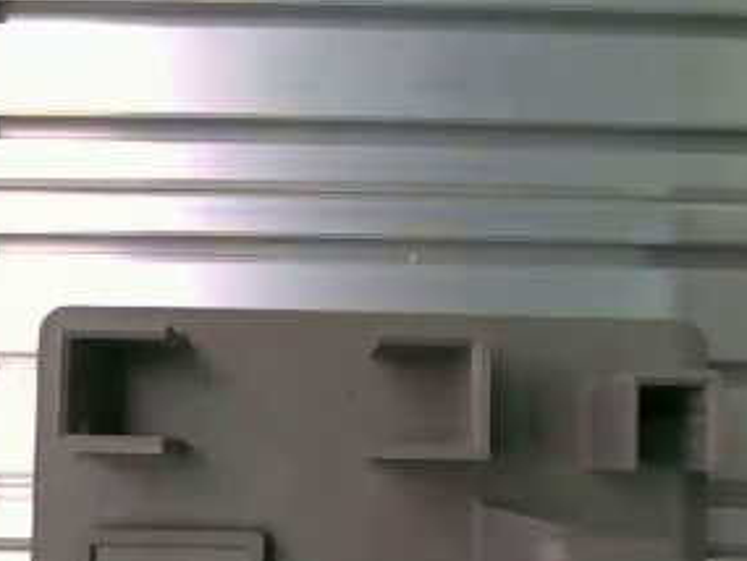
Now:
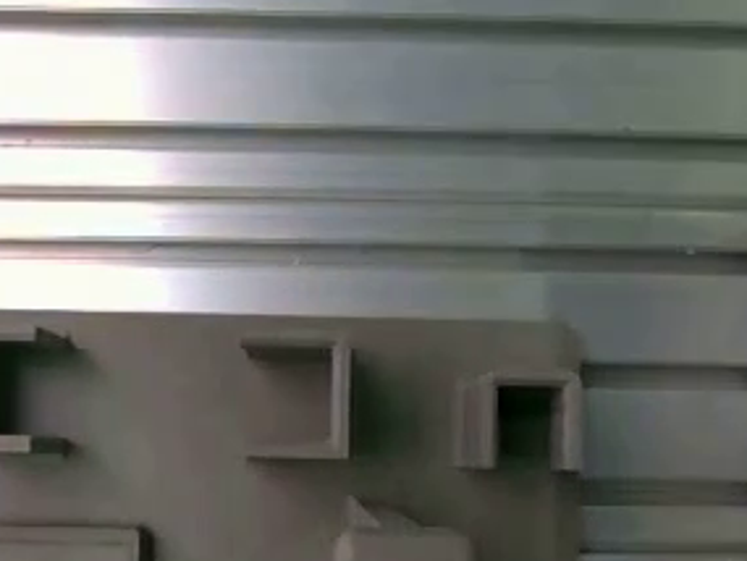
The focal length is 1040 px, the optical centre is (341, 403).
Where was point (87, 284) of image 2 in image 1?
[202, 281]
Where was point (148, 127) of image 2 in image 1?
[265, 119]
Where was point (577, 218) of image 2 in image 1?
[701, 214]
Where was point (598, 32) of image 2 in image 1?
[721, 24]
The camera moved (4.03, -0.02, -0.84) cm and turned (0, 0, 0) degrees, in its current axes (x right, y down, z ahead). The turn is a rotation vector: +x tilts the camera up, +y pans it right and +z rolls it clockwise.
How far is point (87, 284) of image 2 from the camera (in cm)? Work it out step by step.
Same point in image 1: (202, 281)
Lens distortion: small
Corrected for the turn = (202, 281) rotated by (0, 0, 0) degrees = (202, 281)
Parallax in x = 202 − 87 = 115 px
Pixels from centre = 202 − 341 = -139 px
Depth = (focal length × move right − pixels from centre × move ahead) ÷ parallax = (1040 × 4.03 − (-139) × (-0.84)) ÷ 115 = (4191.2 − 116.76) ÷ 115 = 4074.44 ÷ 115 = 35.4 cm
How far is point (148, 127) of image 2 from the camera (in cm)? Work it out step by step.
Same point in image 1: (265, 119)
Lens distortion: small
Corrected for the turn = (265, 119) rotated by (0, 0, 0) degrees = (265, 119)
Parallax in x = 265 − 148 = 117 px
Pixels from centre = 265 − 341 = -76 px
Depth = (focal length × move right − pixels from centre × move ahead) ÷ parallax = (1040 × 4.03 − (-76) × (-0.84)) ÷ 117 = (4191.2 − 63.84) ÷ 117 = 4127.36 ÷ 117 = 35.3 cm
